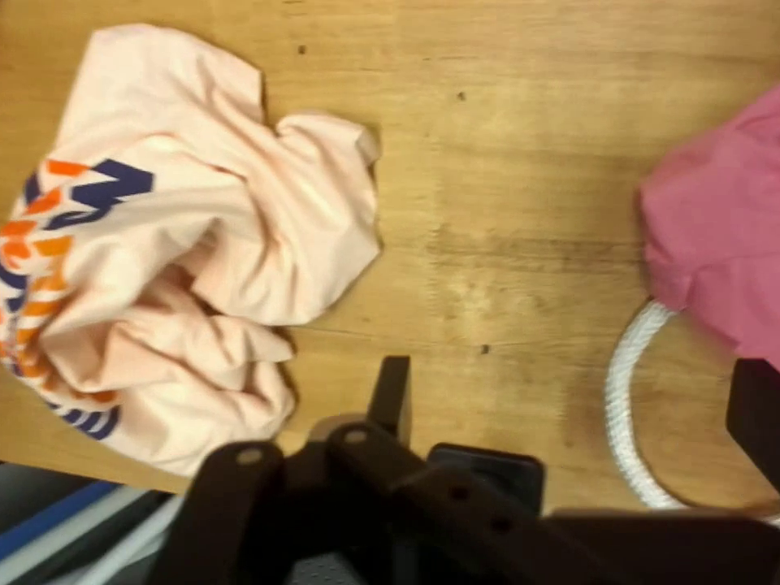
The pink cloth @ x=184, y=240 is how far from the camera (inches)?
approximately 12.2 in

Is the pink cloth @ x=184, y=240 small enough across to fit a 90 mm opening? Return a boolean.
false

